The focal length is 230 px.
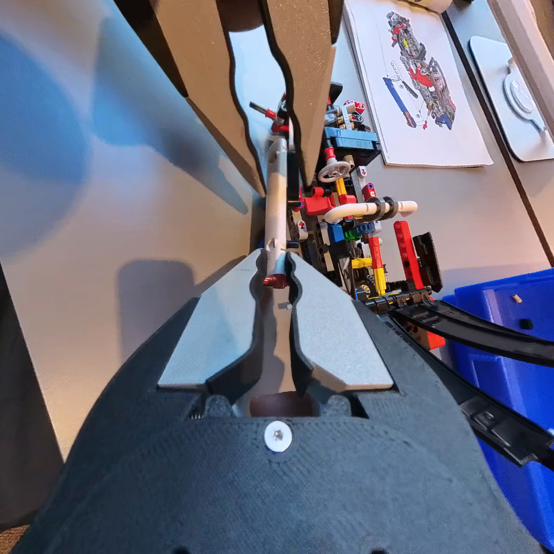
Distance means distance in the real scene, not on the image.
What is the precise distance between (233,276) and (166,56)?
100mm

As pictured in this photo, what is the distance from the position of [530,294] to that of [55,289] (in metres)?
0.502

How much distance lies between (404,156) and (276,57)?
0.226m

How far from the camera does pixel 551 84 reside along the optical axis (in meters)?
0.282

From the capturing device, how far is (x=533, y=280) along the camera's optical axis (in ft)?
0.639

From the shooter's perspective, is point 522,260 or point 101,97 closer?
point 101,97

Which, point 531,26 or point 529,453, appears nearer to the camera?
point 529,453

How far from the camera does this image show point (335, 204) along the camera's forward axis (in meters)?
0.197

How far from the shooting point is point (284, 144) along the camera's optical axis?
16.0 cm

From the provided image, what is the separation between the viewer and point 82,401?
0.137m

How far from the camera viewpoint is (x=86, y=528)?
3.8 centimetres

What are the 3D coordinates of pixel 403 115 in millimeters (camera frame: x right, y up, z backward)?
(156, 199, -286)

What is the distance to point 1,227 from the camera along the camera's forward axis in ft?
0.454

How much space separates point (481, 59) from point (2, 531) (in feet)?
2.616

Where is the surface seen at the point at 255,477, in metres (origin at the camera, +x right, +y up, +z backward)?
(-0.004, -0.038, -0.044)

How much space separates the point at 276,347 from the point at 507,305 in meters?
0.305

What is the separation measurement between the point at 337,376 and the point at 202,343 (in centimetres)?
4.3

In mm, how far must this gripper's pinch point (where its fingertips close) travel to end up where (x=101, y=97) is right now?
175

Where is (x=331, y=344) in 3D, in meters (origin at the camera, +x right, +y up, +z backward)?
(0.018, -0.022, -0.076)

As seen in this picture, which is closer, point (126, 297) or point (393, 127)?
point (126, 297)

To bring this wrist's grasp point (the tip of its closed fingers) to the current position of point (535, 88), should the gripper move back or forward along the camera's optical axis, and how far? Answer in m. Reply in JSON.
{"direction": "forward", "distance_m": 0.147}

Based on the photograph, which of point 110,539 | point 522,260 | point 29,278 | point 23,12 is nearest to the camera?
point 110,539

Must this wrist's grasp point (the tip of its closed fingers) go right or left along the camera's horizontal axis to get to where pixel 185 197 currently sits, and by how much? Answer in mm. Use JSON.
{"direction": "left", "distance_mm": 71}

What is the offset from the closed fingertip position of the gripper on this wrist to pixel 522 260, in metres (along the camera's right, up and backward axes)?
(0.341, 0.009, -0.170)

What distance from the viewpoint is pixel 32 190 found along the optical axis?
0.147 meters

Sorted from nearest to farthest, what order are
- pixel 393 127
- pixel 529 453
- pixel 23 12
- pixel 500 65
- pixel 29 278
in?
pixel 529 453
pixel 29 278
pixel 23 12
pixel 393 127
pixel 500 65

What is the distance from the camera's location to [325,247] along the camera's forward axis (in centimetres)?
18.7
